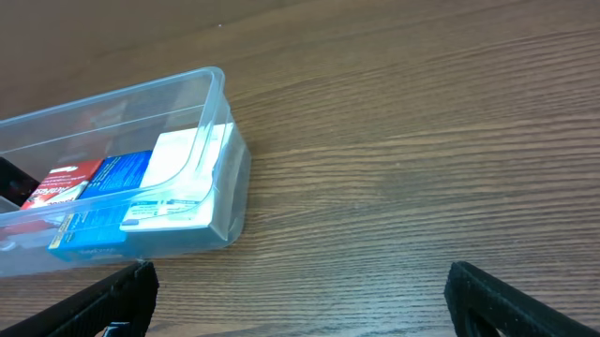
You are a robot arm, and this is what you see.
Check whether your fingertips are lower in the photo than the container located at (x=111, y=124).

Yes.

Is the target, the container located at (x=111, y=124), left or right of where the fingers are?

Should be left.

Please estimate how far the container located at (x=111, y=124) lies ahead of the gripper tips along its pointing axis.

Approximately 0.225m.

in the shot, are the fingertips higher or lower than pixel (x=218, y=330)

In the shot, the fingertips appear higher than pixel (x=218, y=330).

